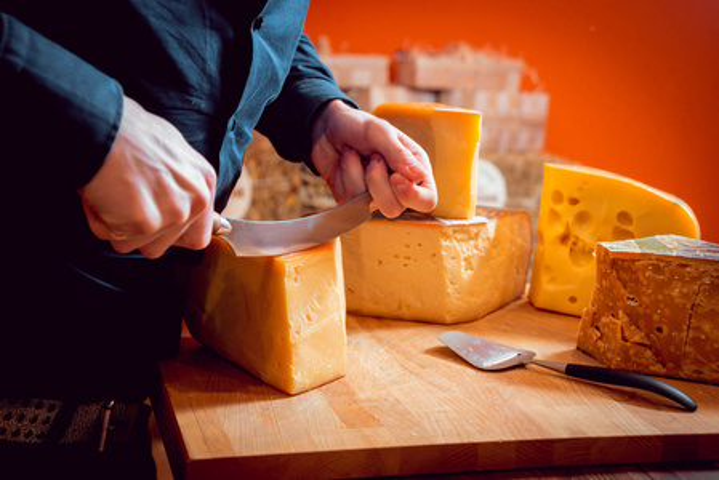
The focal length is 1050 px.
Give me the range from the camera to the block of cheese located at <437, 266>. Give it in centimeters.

106.2

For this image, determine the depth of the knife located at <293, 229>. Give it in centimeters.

90.2

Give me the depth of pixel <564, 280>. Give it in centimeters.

112.1

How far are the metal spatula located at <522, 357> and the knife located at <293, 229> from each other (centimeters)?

24.1

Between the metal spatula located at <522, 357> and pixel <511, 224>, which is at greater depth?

pixel <511, 224>

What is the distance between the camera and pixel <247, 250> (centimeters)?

88.2

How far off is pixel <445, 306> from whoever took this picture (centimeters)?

105.7

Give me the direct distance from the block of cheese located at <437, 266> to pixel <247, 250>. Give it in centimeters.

25.1

